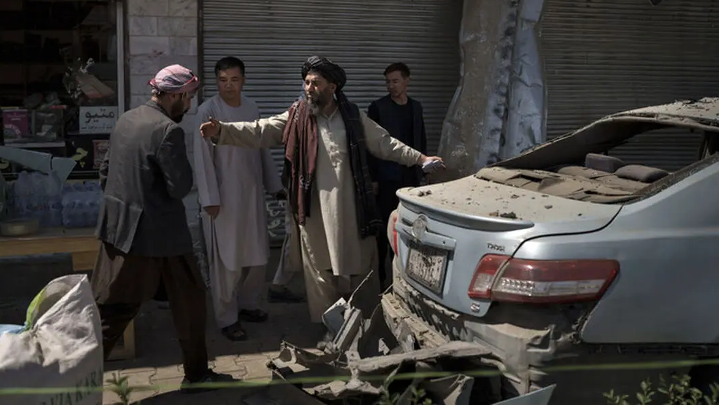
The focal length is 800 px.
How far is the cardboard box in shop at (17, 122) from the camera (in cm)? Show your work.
Opposite edges: (15, 107), (15, 141)
Actual size ≈ 31.7 cm
Size in pixels = 141 - 107 = 34 px
Depth = focal length × actual size / size in pixels = 800 × 31.7 / 34 = 745.9 cm
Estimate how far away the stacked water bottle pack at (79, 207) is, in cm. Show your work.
Opposite edges: (81, 181), (81, 227)
Actual size ≈ 30.4 cm
Size in pixels = 227 - 181 = 46 px
Depth = focal length × actual size / size in pixels = 800 × 30.4 / 46 = 528.7 cm
